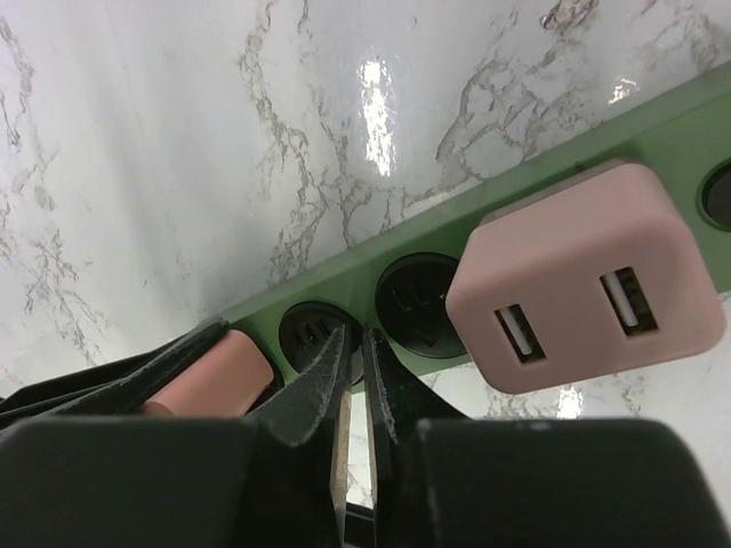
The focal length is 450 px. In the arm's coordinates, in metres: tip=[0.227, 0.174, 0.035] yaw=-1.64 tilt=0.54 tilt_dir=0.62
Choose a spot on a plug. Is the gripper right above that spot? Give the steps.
Plug: at (583, 282)
Going straight down, the gripper lands at: (388, 292)
Offset right in the picture ≈ 0.059 m
Offset up in the picture ≈ 0.045 m
Picture right, in the arm's axes = (cos(yaw), sin(yaw)) = (cos(-1.64), sin(-1.64)) = (-0.069, -0.998)
Picture up, in the arm's axes = (-sin(yaw), cos(yaw)) = (0.998, -0.069)
Move = offset right × picture right + offset up × picture up = 0.059 × (-0.069, -0.998) + 0.045 × (0.998, -0.069) = (0.041, -0.062) m
Goal = tip + move = (0.227, 0.174) + (0.041, -0.062) = (0.268, 0.112) m
Distance to move = √(0.041² + (-0.062)²) = 0.074 m
Lined up (within 0.02 m)? 0.074 ≥ 0.02, so no
